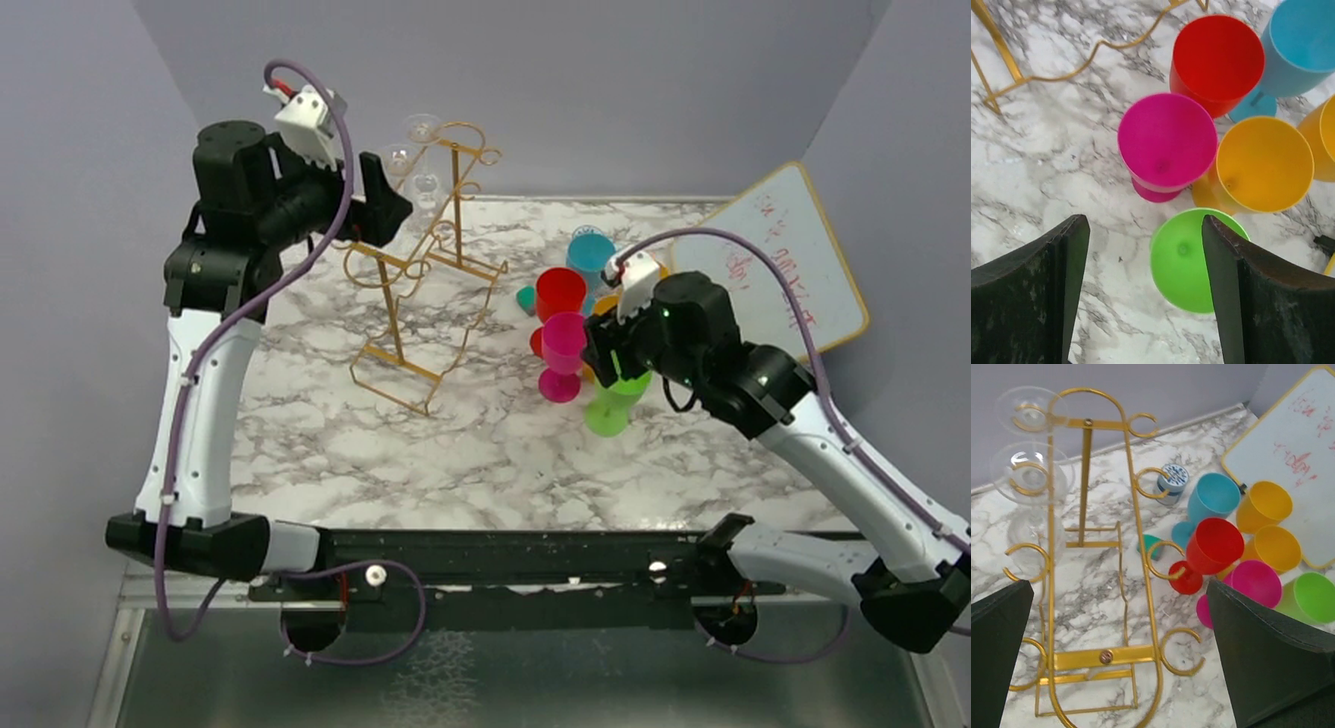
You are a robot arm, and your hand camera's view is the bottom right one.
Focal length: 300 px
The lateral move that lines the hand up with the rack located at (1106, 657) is 0.5 inches left.
